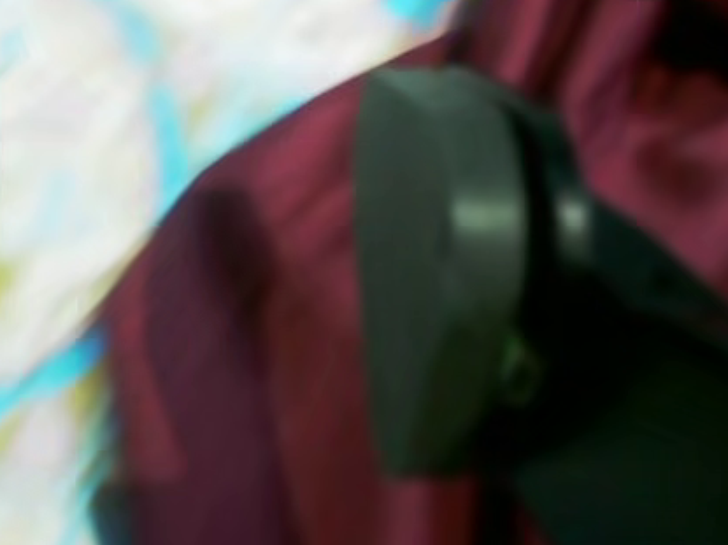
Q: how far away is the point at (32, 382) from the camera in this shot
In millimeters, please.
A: 154 millimeters
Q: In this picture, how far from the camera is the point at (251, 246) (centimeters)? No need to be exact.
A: 17 centimeters
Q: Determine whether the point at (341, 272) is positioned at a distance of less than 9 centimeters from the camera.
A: No
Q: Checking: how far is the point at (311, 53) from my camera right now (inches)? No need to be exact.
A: 7 inches
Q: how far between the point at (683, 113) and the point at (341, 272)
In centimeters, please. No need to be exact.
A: 9 centimeters
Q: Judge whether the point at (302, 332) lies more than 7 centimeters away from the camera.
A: Yes
